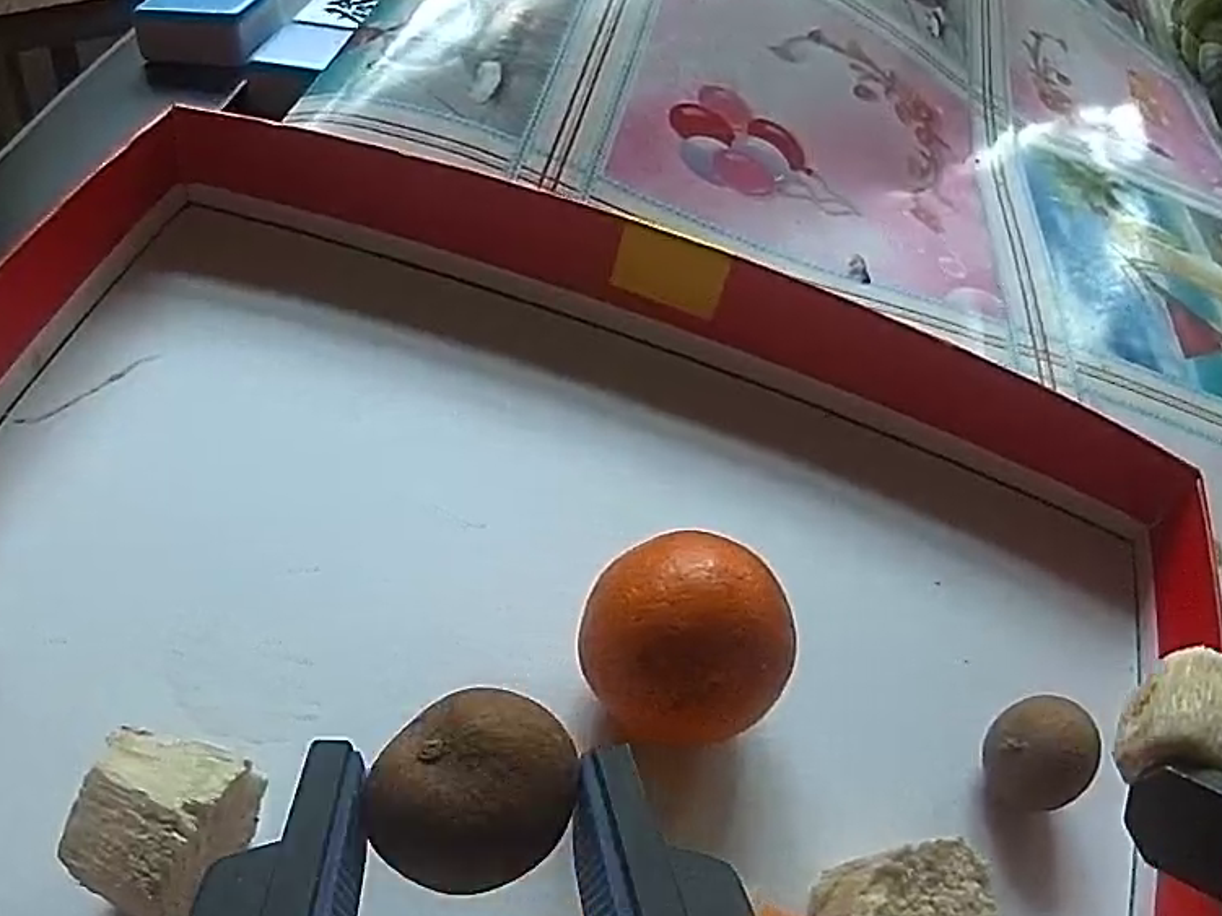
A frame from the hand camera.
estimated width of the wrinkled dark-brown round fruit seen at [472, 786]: 2.6 cm
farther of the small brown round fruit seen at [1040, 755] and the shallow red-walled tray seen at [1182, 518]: The shallow red-walled tray
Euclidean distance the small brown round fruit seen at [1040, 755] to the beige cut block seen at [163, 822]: 14.5 cm
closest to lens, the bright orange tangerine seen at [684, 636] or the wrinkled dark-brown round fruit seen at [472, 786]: The wrinkled dark-brown round fruit
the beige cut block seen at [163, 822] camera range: 12.6 cm
